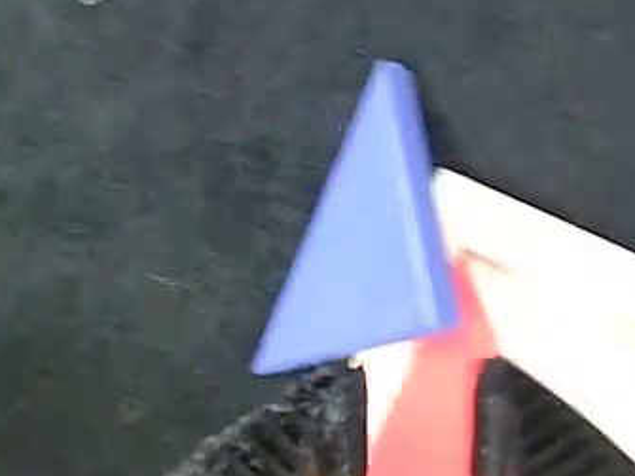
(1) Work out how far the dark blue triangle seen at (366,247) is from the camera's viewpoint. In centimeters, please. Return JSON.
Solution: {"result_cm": 15.2}
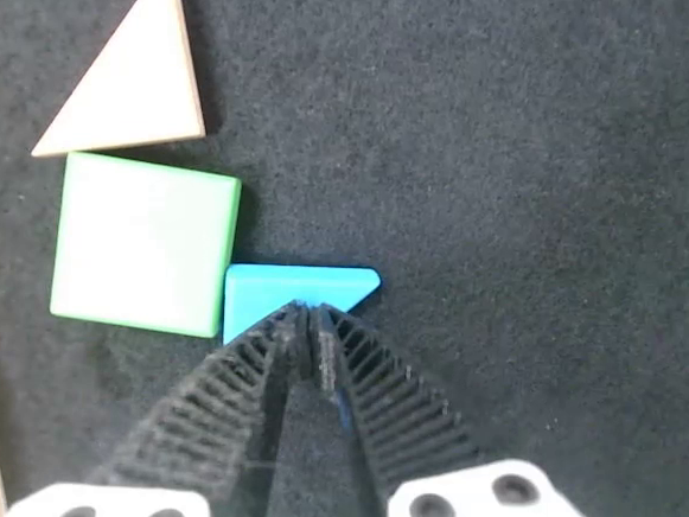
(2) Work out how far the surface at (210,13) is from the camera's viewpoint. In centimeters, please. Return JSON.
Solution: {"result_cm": 12.3}
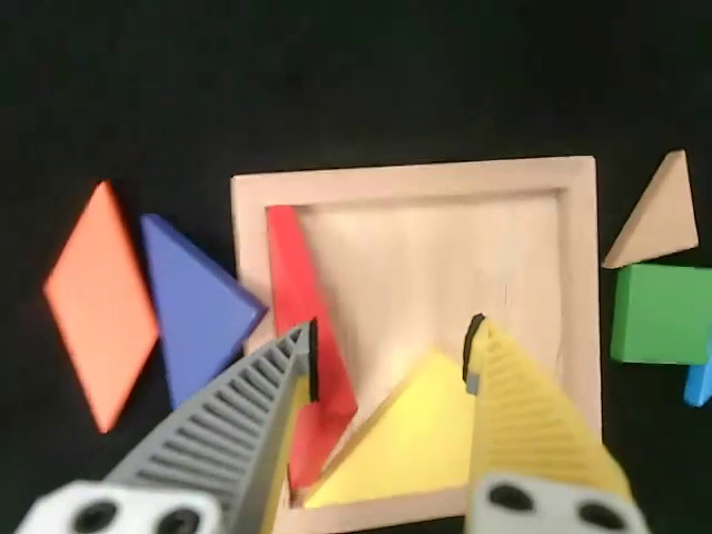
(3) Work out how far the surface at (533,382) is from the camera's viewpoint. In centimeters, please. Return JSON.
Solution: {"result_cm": 10.6}
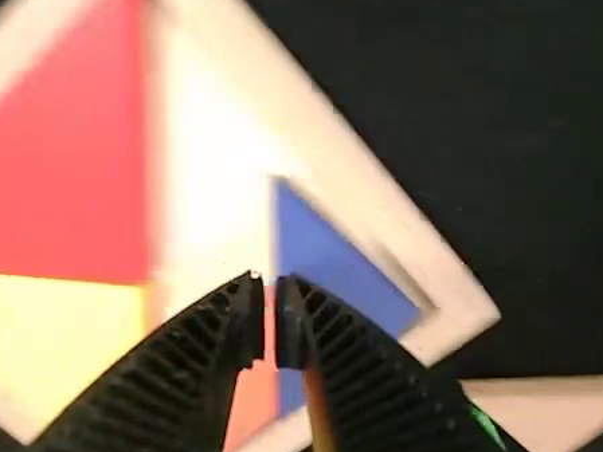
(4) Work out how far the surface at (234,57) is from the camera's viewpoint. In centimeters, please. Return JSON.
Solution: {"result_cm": 13.0}
